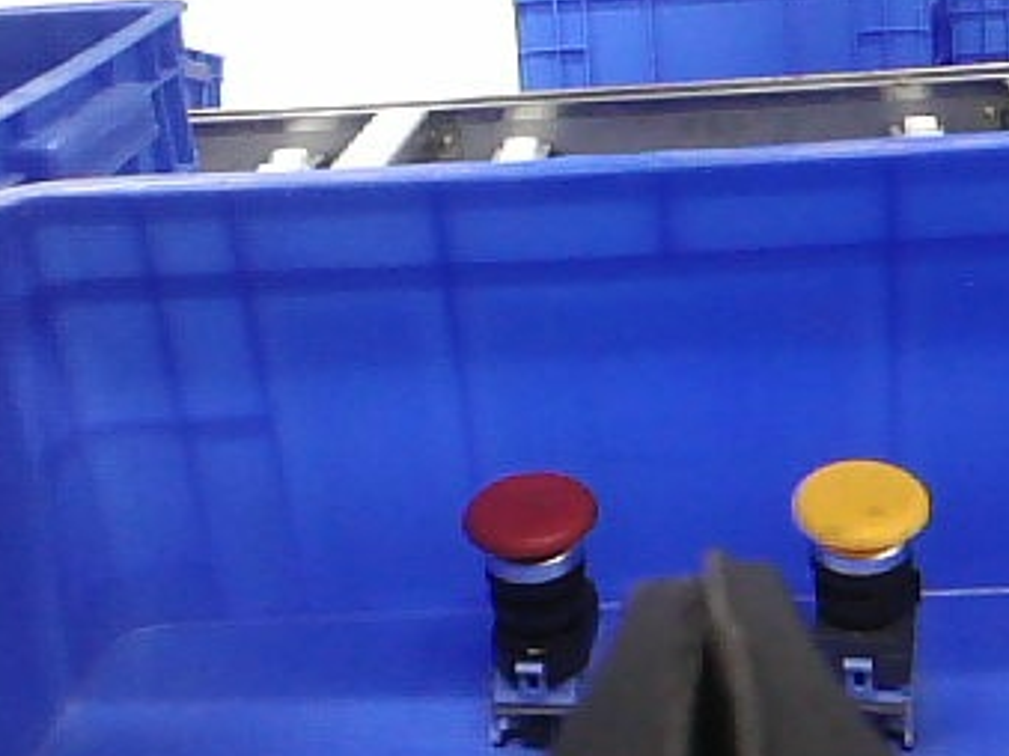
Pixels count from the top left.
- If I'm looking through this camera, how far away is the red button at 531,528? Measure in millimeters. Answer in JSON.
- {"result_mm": 421}
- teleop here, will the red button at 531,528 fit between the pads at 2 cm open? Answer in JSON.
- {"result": false}
